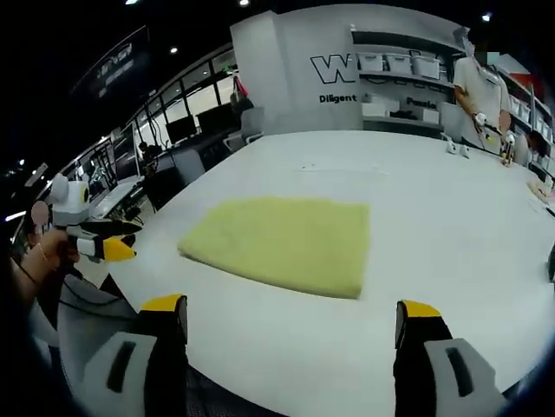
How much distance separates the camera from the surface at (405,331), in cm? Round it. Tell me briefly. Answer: The camera sees the surface at (405,331) at a depth of 6 centimetres.
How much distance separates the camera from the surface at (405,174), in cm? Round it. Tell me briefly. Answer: The camera sees the surface at (405,174) at a depth of 46 centimetres.
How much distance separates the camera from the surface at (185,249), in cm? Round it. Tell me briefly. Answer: The camera sees the surface at (185,249) at a depth of 35 centimetres.
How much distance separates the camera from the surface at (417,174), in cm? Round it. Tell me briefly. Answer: The camera sees the surface at (417,174) at a depth of 45 centimetres.
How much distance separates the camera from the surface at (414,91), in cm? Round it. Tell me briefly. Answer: The camera sees the surface at (414,91) at a depth of 163 centimetres.
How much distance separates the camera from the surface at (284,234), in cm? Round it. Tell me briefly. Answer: The camera sees the surface at (284,234) at a depth of 34 centimetres.
